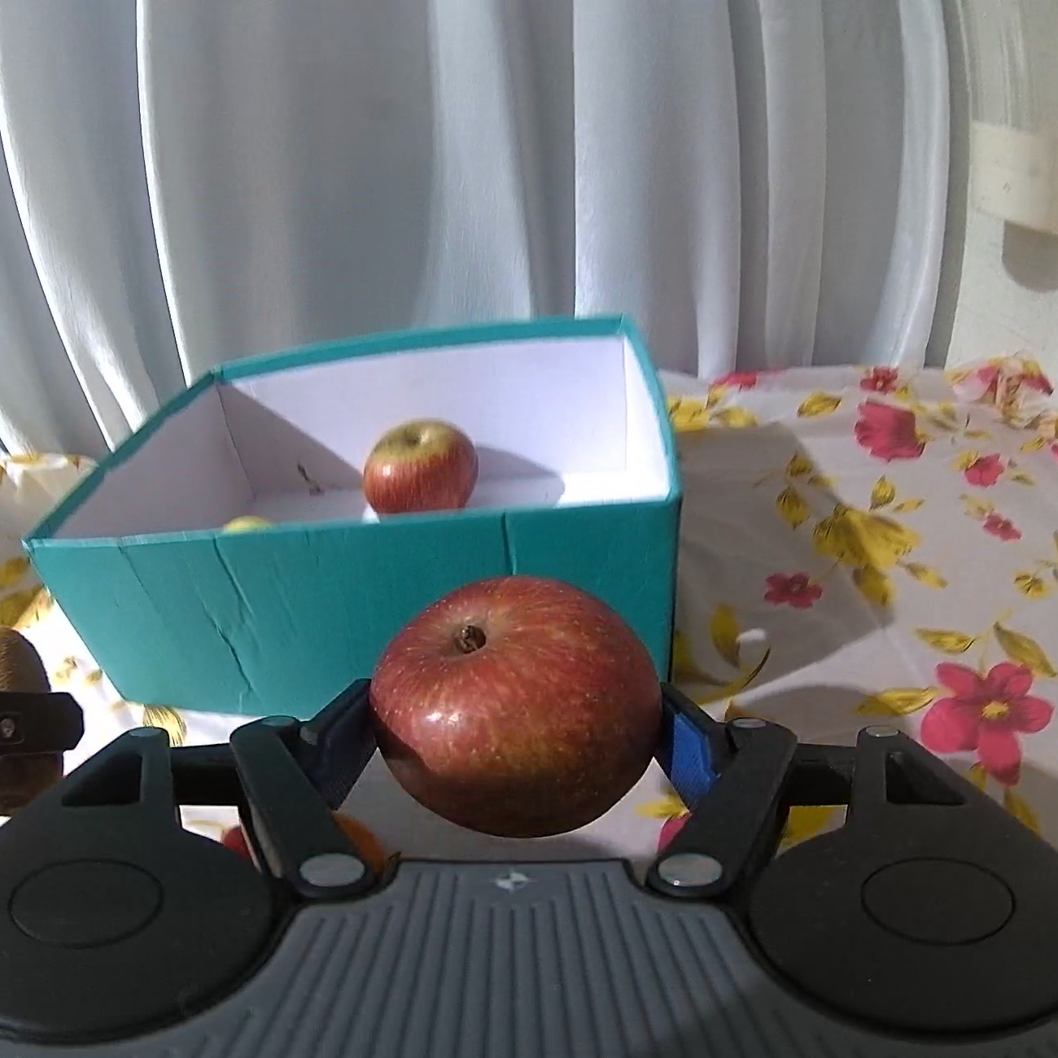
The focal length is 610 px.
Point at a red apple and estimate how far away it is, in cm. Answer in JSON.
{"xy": [517, 704], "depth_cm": 10.3}
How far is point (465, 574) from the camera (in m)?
0.20
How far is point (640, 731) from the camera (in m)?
0.11
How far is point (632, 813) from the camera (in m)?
0.21
